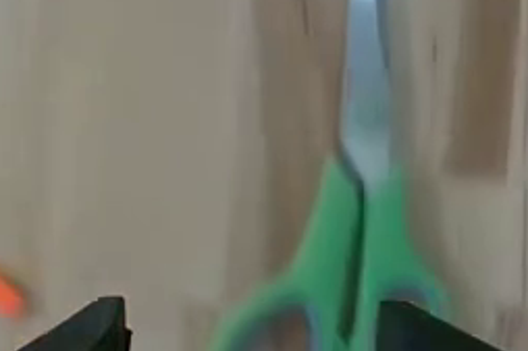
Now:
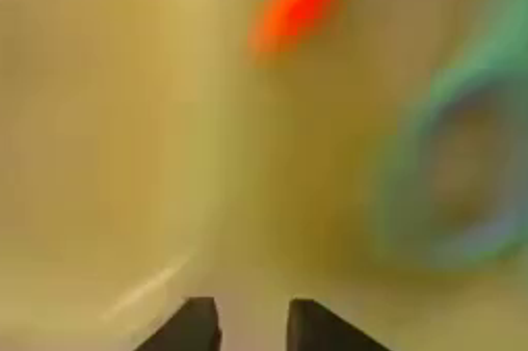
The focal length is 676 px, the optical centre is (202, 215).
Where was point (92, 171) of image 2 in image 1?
out of view
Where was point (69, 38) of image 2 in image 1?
out of view
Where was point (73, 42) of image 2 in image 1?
out of view
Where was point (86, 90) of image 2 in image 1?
out of view
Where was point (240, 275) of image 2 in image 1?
out of view
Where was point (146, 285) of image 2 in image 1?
out of view
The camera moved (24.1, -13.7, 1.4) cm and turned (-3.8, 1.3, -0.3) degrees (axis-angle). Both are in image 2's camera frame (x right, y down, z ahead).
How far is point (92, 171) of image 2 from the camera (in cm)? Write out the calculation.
Match in image 1: out of view, so can't triangulate
Estimated depth ~ 17.3 cm
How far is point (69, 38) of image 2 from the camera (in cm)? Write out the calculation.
Match in image 1: out of view, so can't triangulate
Estimated depth ~ 17.2 cm
